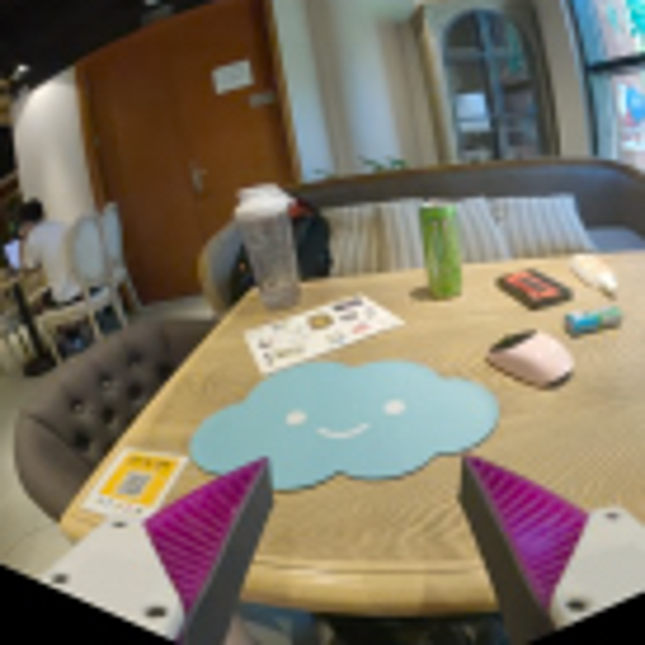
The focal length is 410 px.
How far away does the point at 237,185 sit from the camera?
316.8 centimetres

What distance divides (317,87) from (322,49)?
0.311 m

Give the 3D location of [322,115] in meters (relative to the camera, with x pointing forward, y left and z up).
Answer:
(2.825, 0.021, 1.552)

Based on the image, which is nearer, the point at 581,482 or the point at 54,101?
the point at 581,482

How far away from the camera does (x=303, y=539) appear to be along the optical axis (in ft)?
0.958

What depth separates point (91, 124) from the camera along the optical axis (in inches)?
115.69

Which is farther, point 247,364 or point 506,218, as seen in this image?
point 506,218

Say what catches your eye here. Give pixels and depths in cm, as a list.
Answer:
- cloud-shaped blue mat (346, 421): 41.6 cm
- green bottle (440, 247): 61.0 cm
- mouse (534, 364): 39.5 cm

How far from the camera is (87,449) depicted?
71.1 centimetres

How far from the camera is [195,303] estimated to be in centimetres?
332.0

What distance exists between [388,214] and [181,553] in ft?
4.948

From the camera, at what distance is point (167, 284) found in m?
3.532

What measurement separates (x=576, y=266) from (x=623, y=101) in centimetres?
195.5

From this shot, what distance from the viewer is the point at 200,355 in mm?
633

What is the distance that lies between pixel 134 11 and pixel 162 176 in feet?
5.094

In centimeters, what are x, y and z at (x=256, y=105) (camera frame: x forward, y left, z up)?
(290.1, 54.7, 169.2)

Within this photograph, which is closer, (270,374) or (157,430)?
(157,430)

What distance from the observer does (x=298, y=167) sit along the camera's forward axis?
296.5 centimetres
